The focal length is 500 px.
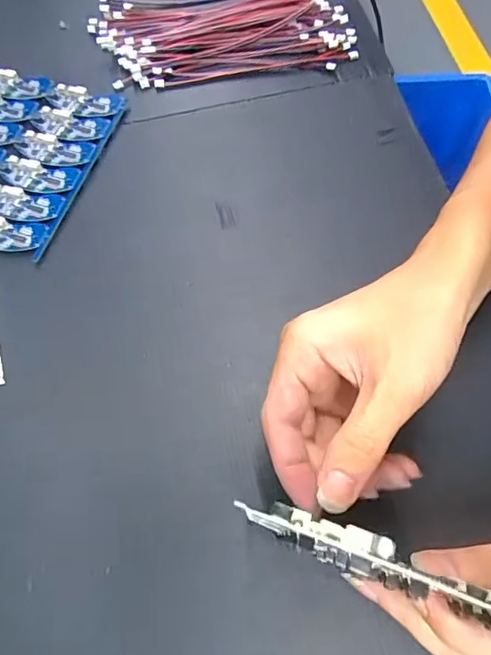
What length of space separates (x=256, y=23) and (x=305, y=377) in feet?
1.12

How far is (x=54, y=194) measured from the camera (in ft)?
1.18

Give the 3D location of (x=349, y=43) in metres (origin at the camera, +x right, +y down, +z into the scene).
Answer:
(0.090, -0.242, 0.418)

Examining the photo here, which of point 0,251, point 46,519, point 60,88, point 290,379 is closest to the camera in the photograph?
point 290,379

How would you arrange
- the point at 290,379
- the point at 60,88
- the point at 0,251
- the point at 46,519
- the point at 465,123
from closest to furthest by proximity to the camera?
1. the point at 290,379
2. the point at 46,519
3. the point at 0,251
4. the point at 60,88
5. the point at 465,123

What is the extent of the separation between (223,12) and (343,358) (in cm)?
35.1

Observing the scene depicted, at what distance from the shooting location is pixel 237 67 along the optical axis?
415mm

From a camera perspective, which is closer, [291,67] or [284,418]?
[284,418]

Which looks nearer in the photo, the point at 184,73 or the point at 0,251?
the point at 0,251

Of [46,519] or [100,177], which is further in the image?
[100,177]

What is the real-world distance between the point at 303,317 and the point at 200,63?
0.29 m

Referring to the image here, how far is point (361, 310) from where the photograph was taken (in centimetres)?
22.6

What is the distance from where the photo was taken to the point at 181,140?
0.39 metres

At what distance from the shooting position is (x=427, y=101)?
1.00 meters

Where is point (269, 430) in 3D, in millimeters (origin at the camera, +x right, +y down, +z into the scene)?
(11, 47, 229)

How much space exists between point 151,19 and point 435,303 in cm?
36.2

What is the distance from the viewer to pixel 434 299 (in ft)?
0.73

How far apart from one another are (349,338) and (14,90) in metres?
0.35

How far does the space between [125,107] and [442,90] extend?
0.83m

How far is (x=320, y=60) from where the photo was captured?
41.1 cm

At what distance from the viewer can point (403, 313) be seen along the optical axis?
221 millimetres

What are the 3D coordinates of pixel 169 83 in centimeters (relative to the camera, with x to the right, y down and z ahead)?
(-6.2, -20.4, 40.7)

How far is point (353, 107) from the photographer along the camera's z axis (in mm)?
394
